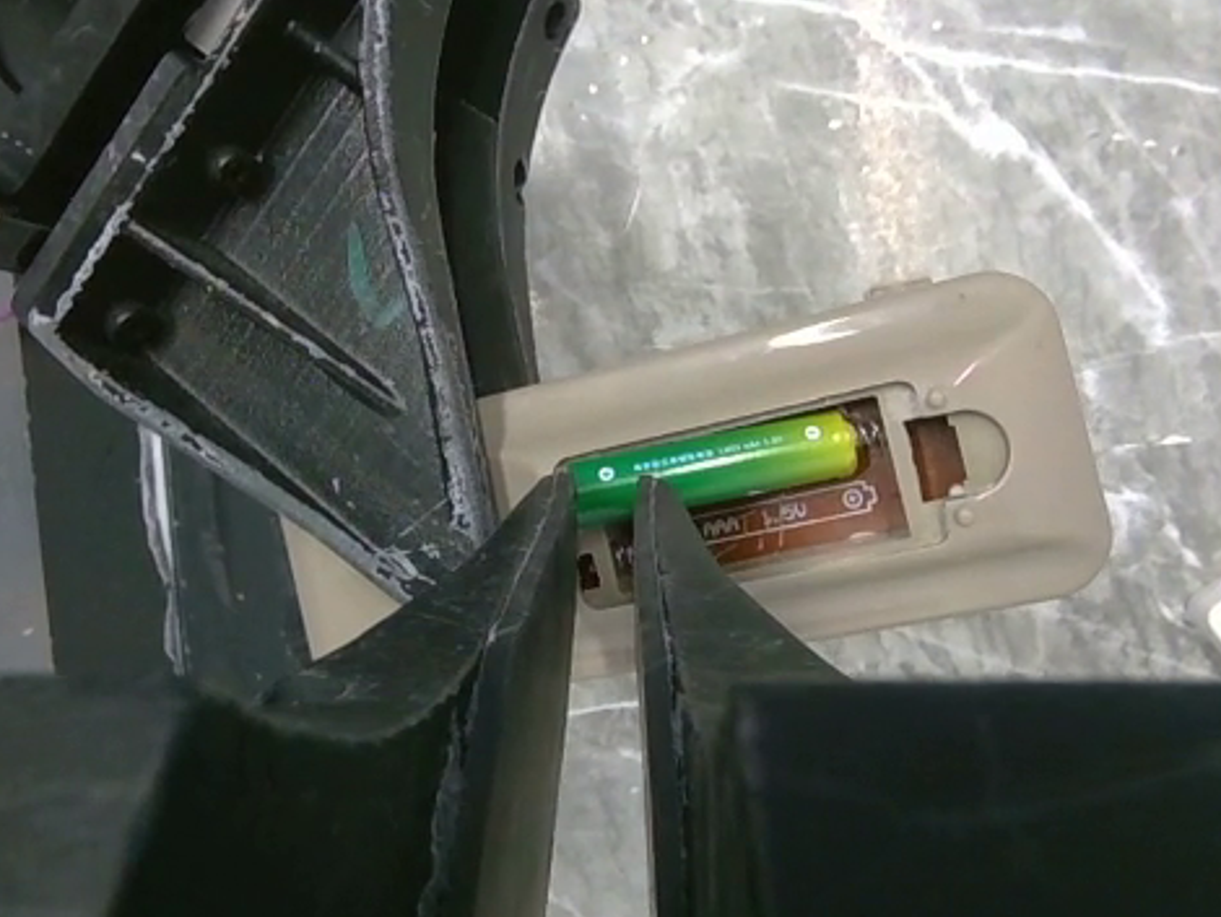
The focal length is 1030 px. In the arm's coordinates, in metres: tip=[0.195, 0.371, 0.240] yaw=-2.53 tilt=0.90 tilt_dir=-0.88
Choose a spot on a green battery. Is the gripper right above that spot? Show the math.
Green battery: at (796, 450)
Spot straight below the gripper: (701, 443)
Error right in the picture ≈ 0.028 m
Error up in the picture ≈ 0.008 m
Picture right, in the arm's axes = (cos(yaw), sin(yaw)) = (cos(-2.53), sin(-2.53)) = (-0.819, -0.574)
Picture up, in the arm's axes = (-sin(yaw), cos(yaw)) = (0.574, -0.819)
Move = error right × picture right + error up × picture up = 0.028 × (-0.819, -0.574) + 0.008 × (0.574, -0.819) = (-0.018, -0.023) m
Target = tip + move = (0.195, 0.371) + (-0.018, -0.023) = (0.177, 0.348) m
Length of the move = √((-0.018)² + (-0.023)²) = 0.029 m
Lined up (within 0.02 m)? 0.029 ≥ 0.02, so no
